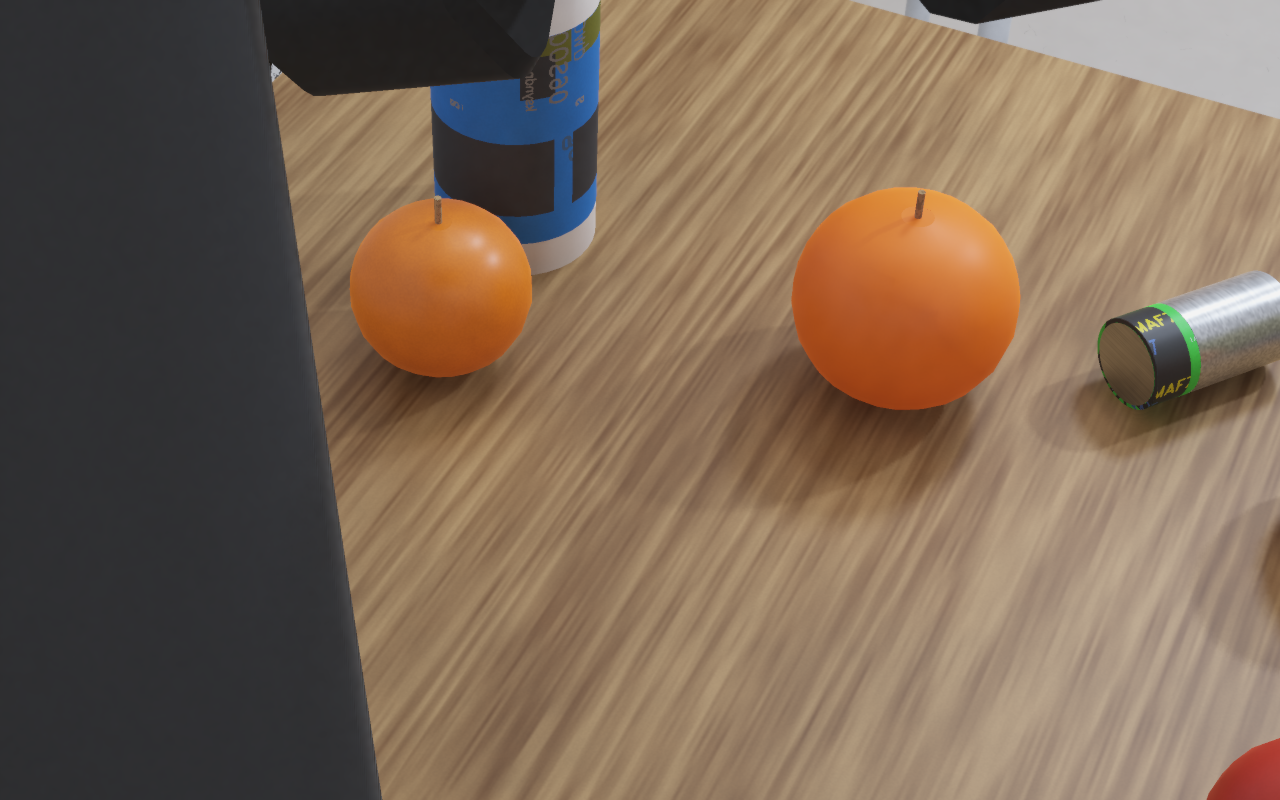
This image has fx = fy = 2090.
Comparing how far the battery at pixel [1191, 340] and the spot at [939, 118] are from the camera, the farther is the spot at [939, 118].
Comparing how far the spot at [1175, 378] and the spot at [1243, 165] are from the camera, the farther is the spot at [1243, 165].
Comparing how far the spot at [163, 380] and the spot at [500, 119] are from the camera, the farther is the spot at [500, 119].
The distance from the camera to the spot at [998, 500] comes out to 27.2 in.
The battery at pixel [1191, 340] lies at a distance from the spot at [998, 500] of about 3.5 in.
Measured from the camera, the spot at [1228, 355] is 28.1 in away.
